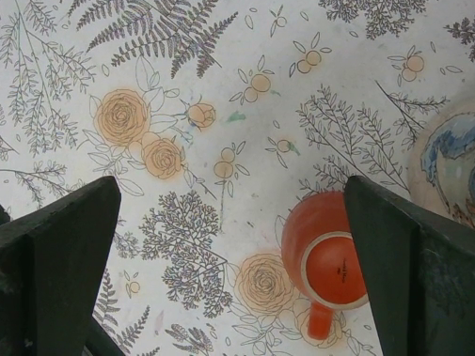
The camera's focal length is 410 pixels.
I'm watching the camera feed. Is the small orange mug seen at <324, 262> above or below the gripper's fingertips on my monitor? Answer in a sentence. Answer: In the 2D image, the small orange mug seen at <324, 262> is below the gripper's fingertips.
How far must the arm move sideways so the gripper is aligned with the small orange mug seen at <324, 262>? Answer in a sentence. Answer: The lateral move that lines the hand up with the small orange mug seen at <324, 262> is 4.6 cm to the right.
